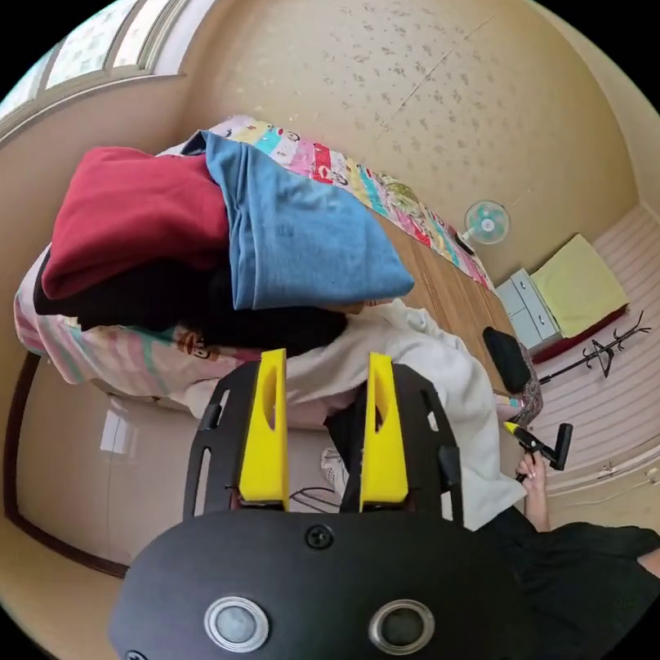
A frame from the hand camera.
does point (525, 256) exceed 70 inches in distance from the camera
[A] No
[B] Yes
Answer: [B] Yes
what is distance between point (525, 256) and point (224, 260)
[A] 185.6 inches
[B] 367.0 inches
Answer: [A] 185.6 inches
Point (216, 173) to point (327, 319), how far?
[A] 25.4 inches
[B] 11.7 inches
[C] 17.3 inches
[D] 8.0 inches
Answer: [C] 17.3 inches
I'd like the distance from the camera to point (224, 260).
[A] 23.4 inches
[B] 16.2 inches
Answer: [B] 16.2 inches
